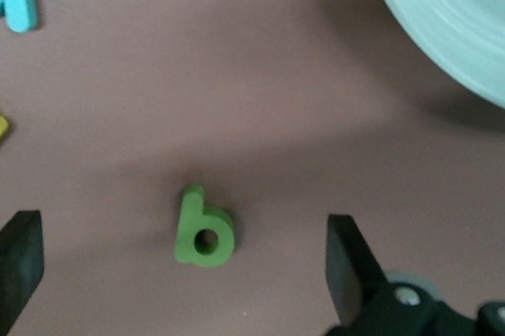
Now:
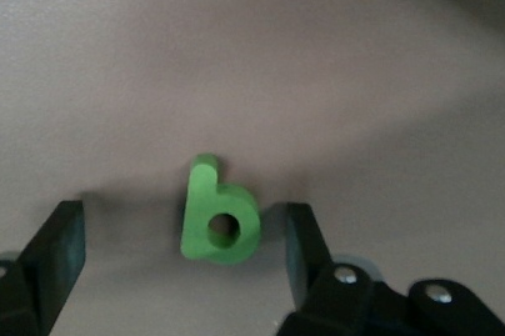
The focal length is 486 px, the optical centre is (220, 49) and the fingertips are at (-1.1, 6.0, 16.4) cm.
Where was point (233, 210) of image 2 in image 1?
[213, 227]
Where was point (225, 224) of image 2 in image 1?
[207, 237]
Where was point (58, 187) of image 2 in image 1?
[82, 205]
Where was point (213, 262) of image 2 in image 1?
[197, 265]
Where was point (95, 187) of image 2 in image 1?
[109, 203]
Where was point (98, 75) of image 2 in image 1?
[115, 121]
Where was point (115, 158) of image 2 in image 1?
[126, 183]
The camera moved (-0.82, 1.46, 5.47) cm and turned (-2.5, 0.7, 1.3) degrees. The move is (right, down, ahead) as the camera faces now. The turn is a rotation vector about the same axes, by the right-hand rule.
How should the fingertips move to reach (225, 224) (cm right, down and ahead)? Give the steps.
Match in image 1: (207, 237)
Lens distortion: small
Without the rotation = (207, 237) rotated by (2.5, -0.7, -1.3) degrees = (205, 213)
Parallax in x = 205 − 225 = -20 px
Pixels from centre = 205 − 220 = -15 px
Depth = (focal length × move right − pixels from centre × move ahead) / parallax = (486 × (-0.82) − (-15) × 5.47) / (-20) = (-398.52 − (-82.05)) / (-20) = -316.47 / (-20) = 15.8 cm
Right of the camera = (x − centre x) × depth / focal length = (225 − 220) × 15.8 / 486 = 0.2 cm
Down from the camera = (y − centre y) × depth / focal length = (224 − 49) × 15.8 / 486 = 5.7 cm
From the fingertips = (right, down, depth) − fingertips = (0.2, 5.7, 15.8) − (-1.1, 6.0, 16.4) = (1.3, -0.3, -0.6) cm
Would the fingertips close on that exact spot? yes
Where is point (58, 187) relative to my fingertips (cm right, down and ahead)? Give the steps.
Match in image 1: (82, 205)
Lens distortion: small
Without the rotation = (82, 205) rotated by (2.5, -0.7, -1.3) degrees = (81, 186)
Parallax in x = 81 − 58 = 23 px
Pixels from centre = 81 − 220 = -139 px
Depth = (focal length × move right − pixels from centre × move ahead) / parallax = (486 × (-0.82) − (-139) × 5.47) / 23 = (-398.52 − (-760.33)) / 23 = 361.81 / 23 = 15.7 cm
Right of the camera = (x − centre x) × depth / focal length = (58 − 220) × 15.7 / 486 = -5.2 cm
Down from the camera = (y − centre y) × depth / focal length = (187 − 49) × 15.7 / 486 = 4.5 cm
From the fingertips = (right, down, depth) − fingertips = (-5.2, 4.5, 15.7) − (-1.1, 6.0, 16.4) = (-4.1, -1.5, -0.7) cm
Would the fingertips close on that exact spot? maybe
